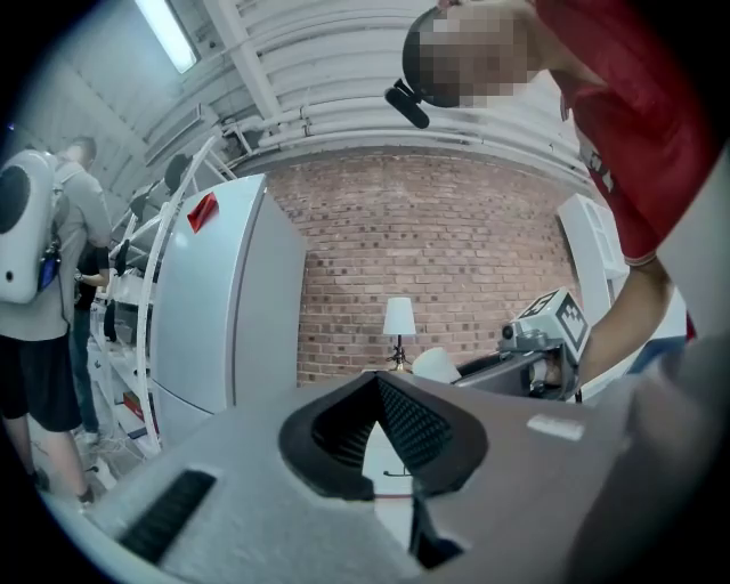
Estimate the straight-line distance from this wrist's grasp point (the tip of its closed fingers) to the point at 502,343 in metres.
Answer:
0.19

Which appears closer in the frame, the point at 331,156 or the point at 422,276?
the point at 422,276

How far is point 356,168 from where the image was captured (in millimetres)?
1242

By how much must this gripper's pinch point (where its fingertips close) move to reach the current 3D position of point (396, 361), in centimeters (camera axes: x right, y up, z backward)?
(13.2, -29.7, -70.0)

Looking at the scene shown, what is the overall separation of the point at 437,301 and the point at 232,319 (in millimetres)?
985

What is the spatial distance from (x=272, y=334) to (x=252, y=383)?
220 mm

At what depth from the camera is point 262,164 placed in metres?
1.38

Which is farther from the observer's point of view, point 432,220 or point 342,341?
point 432,220

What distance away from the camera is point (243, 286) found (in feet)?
1.64

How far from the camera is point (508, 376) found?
0.13 m

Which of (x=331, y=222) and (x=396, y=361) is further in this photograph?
(x=331, y=222)

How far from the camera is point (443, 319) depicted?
37.57 inches

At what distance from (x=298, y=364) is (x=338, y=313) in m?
0.40

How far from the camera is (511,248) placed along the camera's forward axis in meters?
1.01

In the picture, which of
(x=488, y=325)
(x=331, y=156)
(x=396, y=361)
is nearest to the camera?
(x=396, y=361)

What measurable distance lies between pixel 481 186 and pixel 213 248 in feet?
5.75

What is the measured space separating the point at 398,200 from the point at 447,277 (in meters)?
0.65

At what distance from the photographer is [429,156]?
1231 millimetres

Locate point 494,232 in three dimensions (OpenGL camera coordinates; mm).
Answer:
(908, 418, -1044)

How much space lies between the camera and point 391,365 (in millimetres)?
920

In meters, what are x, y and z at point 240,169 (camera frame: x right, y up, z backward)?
(-1.406, 1.332, -1.404)

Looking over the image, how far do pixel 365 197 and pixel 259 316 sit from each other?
1042 mm

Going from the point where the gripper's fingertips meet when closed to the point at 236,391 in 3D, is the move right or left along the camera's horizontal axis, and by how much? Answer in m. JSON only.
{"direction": "left", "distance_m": 0.424}

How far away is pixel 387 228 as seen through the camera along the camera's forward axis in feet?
3.61

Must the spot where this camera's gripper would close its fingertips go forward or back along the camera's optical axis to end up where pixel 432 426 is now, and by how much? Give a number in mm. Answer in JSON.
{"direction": "back", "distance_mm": 48}

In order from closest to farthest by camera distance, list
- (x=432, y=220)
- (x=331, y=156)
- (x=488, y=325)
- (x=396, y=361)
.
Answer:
(x=396, y=361), (x=488, y=325), (x=432, y=220), (x=331, y=156)

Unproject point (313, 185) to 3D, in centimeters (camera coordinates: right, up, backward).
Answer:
(-44.4, 85.0, -123.5)
